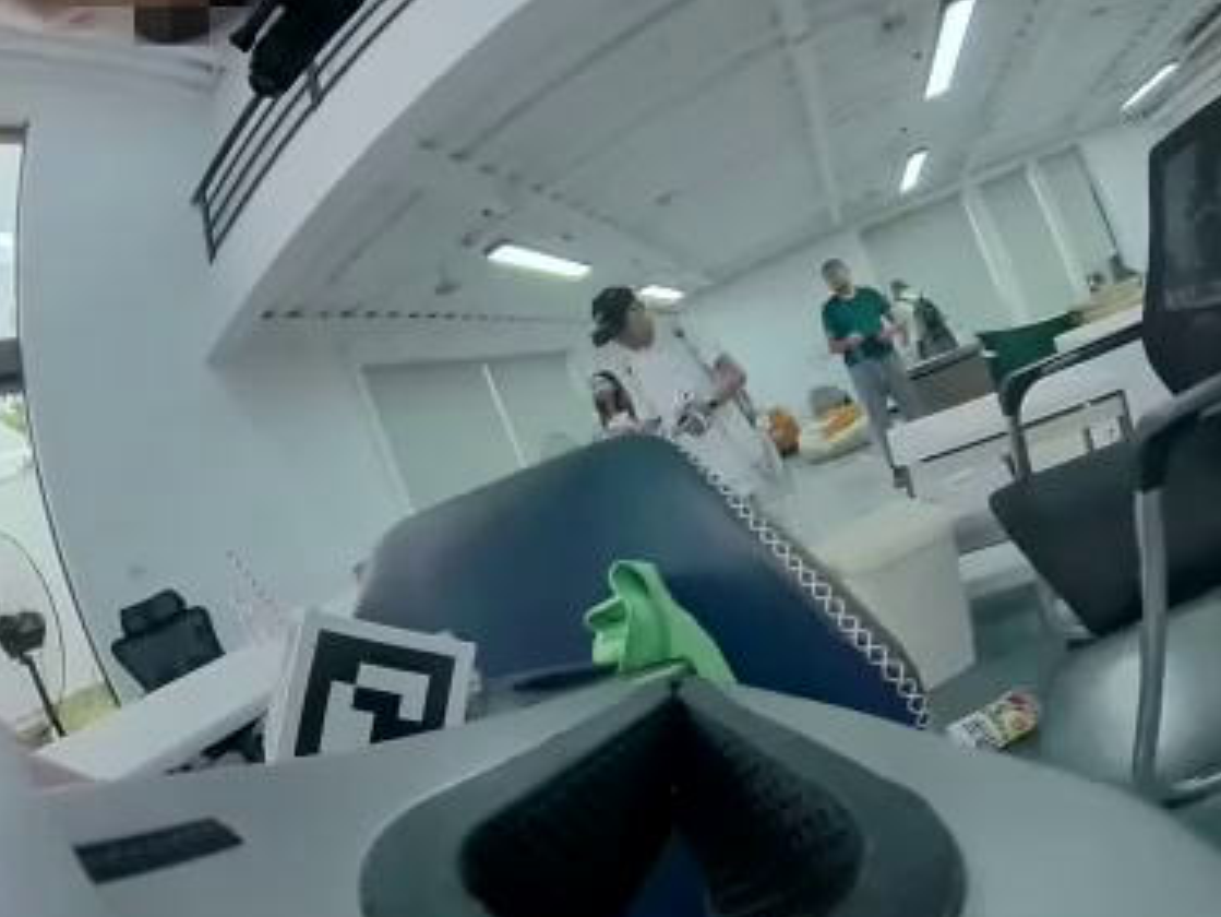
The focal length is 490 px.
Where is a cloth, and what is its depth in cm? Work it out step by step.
Position in the image: (646, 630)
Opposite edges: (616, 666), (682, 613)
Apparent span = √((682 - 616)² + (666 - 613)²) = 85 px
Actual span ≈ 4.6 cm
Depth = focal length × actual span / apparent span = 490 × 4.6 / 85 = 26.5 cm
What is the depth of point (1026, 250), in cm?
504.1
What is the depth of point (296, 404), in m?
3.167
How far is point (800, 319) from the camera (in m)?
5.888
